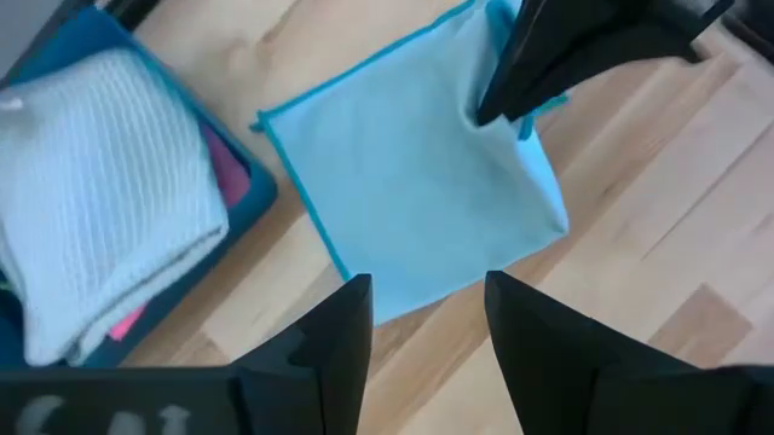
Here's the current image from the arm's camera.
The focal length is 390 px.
side offset from the fingertips to the folded pale grey towel near (97, 218):
208 mm to the left.
fingers to the folded pale grey towel near (97, 218) forward along the tool axis:
149 mm.
